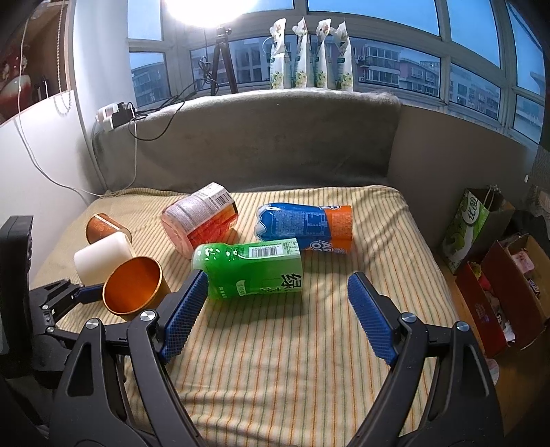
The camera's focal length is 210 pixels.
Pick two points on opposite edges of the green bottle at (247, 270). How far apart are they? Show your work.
True size: about 5.4 cm
Opposite edges: (244, 244), (250, 294)
Apparent size = sqrt((250 - 244)^2 + (294 - 244)^2) = 50 px
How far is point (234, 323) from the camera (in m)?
0.206
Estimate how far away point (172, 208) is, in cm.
25.3
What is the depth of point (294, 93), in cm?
36.1
